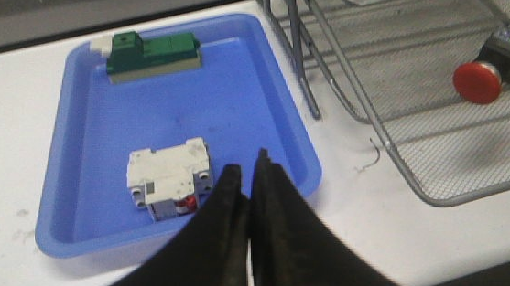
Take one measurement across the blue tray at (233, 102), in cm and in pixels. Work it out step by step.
Physical size ≈ 25.6 cm
Edges: (49, 157), (292, 100)
Size in pixels = √((292 - 49)² + (157 - 100)²) = 250 px
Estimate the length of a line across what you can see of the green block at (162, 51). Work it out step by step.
Physical size ≈ 11.5 cm
Edges: (107, 59), (198, 46)
Size in pixels = √((198 - 107)² + (59 - 46)²) = 92 px
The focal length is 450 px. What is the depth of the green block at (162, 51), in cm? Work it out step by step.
Distance = focal length · physical size / size in pixels = 450 · 11.5 / 92 = 56.2 cm
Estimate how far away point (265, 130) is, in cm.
49.3
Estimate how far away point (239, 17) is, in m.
0.623
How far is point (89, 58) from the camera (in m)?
0.598
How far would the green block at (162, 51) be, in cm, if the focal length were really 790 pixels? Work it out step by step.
Distance = focal length · physical size / size in pixels = 790 · 11.5 / 92 = 98.8 cm
